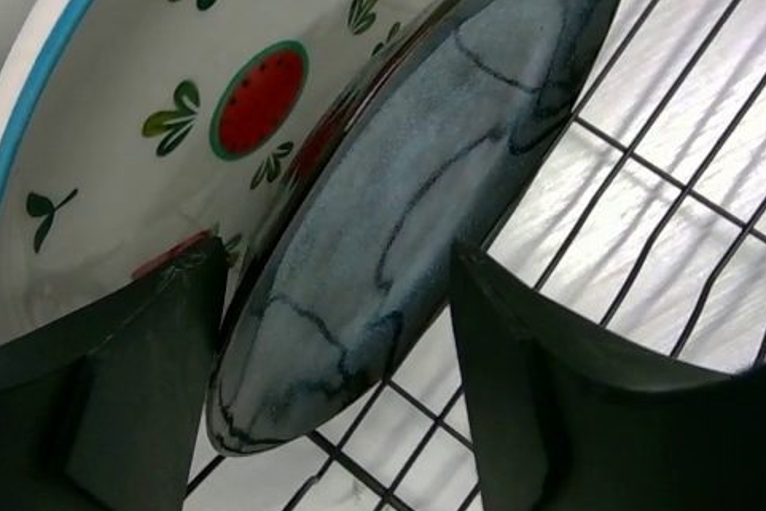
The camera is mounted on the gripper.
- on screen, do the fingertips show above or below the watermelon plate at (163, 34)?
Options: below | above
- below
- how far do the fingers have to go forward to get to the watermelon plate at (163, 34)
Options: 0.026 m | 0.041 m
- 0.026 m
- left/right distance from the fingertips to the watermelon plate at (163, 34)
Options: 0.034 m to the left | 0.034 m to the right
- 0.034 m to the left
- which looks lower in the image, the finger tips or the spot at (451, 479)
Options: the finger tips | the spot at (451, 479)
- the spot at (451, 479)
